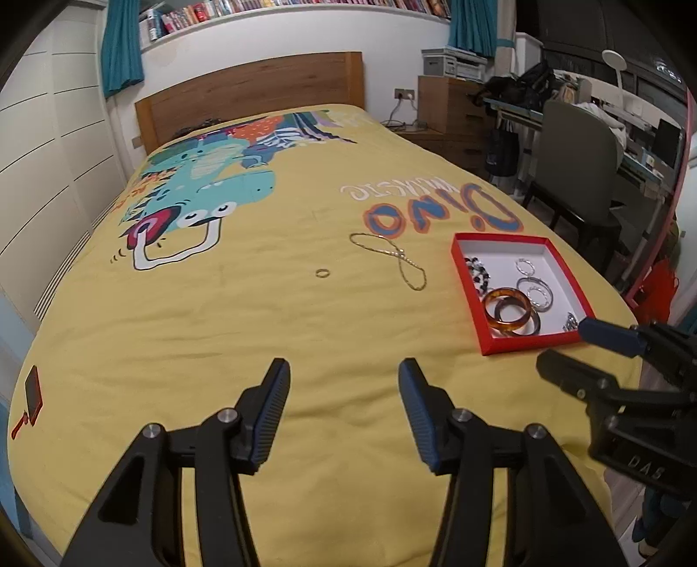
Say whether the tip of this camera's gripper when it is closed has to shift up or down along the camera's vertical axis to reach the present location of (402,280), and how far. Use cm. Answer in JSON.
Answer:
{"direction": "up", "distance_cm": 5.4}

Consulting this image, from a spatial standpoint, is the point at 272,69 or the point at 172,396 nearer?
the point at 172,396

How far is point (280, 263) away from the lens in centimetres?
42.3

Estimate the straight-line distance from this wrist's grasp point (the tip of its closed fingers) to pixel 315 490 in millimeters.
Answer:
166

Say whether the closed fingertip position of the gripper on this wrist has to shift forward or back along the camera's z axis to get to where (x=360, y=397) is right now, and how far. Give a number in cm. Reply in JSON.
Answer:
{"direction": "forward", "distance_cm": 13.7}

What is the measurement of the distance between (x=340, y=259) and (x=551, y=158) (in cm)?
108.2

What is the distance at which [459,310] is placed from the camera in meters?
0.34

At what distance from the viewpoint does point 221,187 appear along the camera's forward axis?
701 millimetres

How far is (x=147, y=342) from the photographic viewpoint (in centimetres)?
32.4

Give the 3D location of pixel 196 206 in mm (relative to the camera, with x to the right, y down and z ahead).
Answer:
(-400, -238, 616)

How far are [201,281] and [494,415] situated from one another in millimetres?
462

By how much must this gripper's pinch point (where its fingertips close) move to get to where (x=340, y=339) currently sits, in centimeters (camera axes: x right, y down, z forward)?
(-0.5, 2.0, 19.0)

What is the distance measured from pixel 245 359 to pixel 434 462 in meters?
0.29

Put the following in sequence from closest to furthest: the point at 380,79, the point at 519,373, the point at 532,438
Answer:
the point at 532,438 → the point at 519,373 → the point at 380,79

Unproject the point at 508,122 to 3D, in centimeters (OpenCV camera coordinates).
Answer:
(116.2, -121.7, 134.7)

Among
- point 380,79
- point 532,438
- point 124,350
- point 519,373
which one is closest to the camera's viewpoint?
point 532,438

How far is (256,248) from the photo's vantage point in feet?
1.50

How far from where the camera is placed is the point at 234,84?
1218mm

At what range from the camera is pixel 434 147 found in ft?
5.11

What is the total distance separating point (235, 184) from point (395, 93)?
161.3 centimetres

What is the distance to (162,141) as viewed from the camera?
1290 millimetres

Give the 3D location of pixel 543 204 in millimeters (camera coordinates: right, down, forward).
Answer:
(1576, -709, 1606)

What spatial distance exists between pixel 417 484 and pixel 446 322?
203 millimetres

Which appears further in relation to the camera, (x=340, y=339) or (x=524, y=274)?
(x=524, y=274)

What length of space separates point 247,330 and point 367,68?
1958 mm

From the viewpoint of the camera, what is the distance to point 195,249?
472 millimetres

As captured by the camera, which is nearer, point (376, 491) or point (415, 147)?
point (376, 491)
